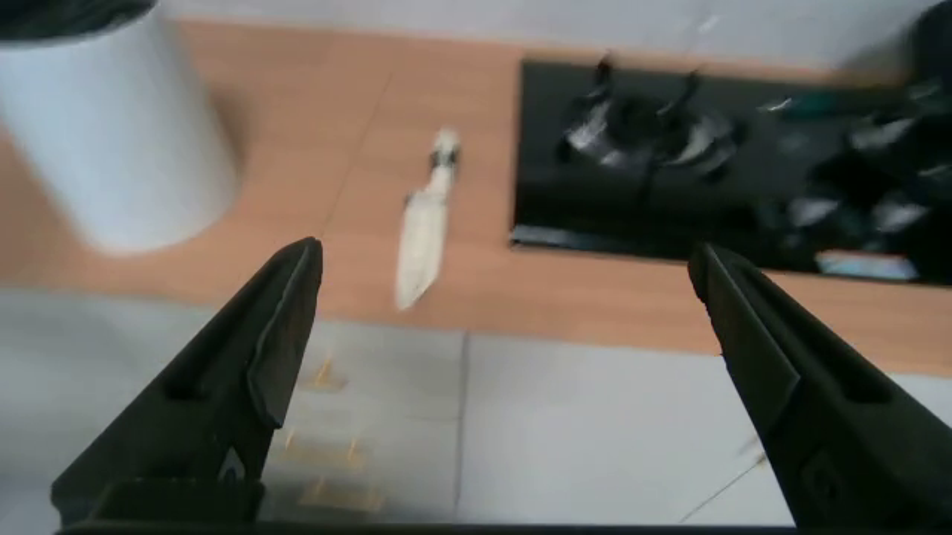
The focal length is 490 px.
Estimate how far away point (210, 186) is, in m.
0.469
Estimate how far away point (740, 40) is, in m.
0.774
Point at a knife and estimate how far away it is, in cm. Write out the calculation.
Location: (424, 214)
Edges: (405, 216), (445, 223)
Apparent size = √((445 - 405)² + (223 - 216)²) = 41 px
Real size ≈ 3.8 cm
Distance = focal length × real size / apparent size = 490 × 3.8 / 41 = 45.4 cm
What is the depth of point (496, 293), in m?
0.444
